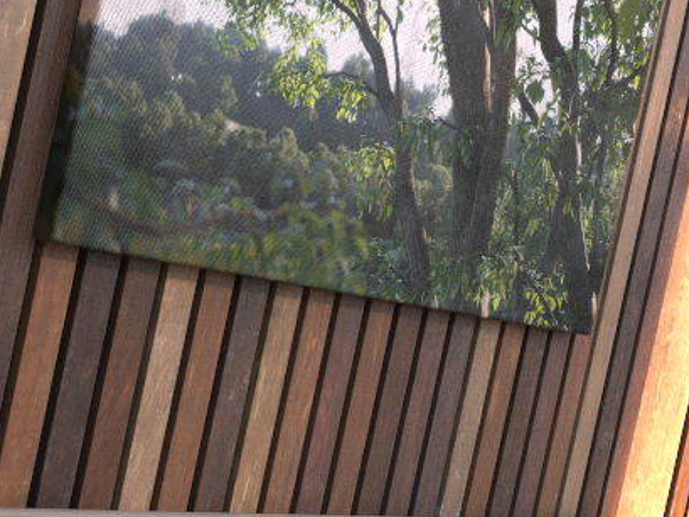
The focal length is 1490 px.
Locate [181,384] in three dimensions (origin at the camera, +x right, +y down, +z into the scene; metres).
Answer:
(-0.33, 0.26, 3.07)

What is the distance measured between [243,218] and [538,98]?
0.92 metres

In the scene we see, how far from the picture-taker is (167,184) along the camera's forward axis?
2881 mm

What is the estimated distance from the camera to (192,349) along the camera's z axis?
3063mm

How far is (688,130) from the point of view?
162 inches

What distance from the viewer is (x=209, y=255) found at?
117 inches

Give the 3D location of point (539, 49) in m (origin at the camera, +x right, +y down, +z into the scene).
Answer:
(0.47, -0.50, 3.54)

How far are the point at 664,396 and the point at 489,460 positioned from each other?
76 cm

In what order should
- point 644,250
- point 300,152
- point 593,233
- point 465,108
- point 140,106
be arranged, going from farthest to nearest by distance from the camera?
point 644,250, point 593,233, point 465,108, point 300,152, point 140,106

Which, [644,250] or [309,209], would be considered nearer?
[309,209]

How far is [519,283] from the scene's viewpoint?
3.63 meters

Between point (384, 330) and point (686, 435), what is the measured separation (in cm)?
135

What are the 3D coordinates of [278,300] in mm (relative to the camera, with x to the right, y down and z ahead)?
(-139, 90, 3199)

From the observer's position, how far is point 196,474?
10.3 ft

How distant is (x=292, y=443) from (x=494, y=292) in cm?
64

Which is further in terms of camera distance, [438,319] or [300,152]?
[438,319]

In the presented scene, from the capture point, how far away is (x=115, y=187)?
2.80m

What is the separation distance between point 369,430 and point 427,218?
1.70ft

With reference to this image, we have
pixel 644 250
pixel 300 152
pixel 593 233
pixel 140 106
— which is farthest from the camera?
pixel 644 250

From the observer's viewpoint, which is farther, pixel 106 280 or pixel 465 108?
pixel 465 108

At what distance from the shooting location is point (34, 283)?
2.80 metres

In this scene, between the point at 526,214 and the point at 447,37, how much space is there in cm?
52

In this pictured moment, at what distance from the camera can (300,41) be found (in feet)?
10.00
